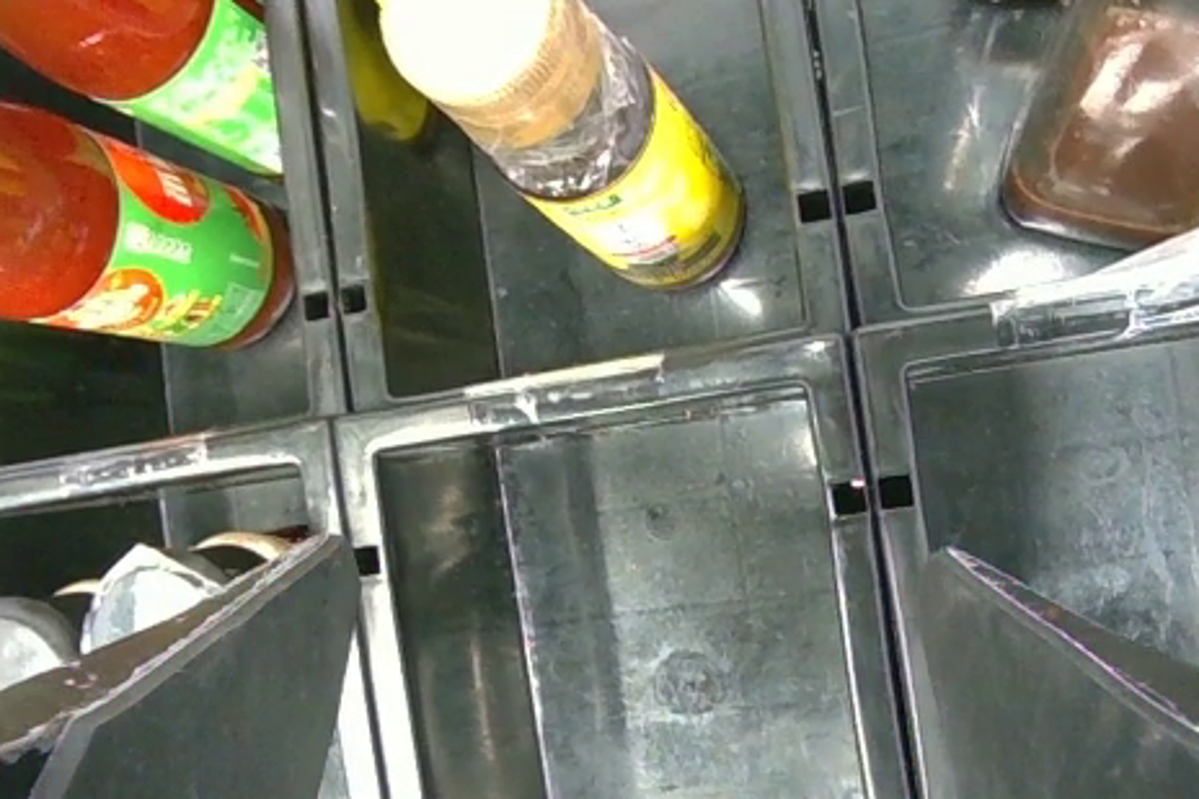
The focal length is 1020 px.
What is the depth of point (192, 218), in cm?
27.9
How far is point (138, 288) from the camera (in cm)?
26.7
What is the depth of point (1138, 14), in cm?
16.9
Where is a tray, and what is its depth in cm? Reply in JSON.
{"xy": [631, 681], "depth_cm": 30.3}
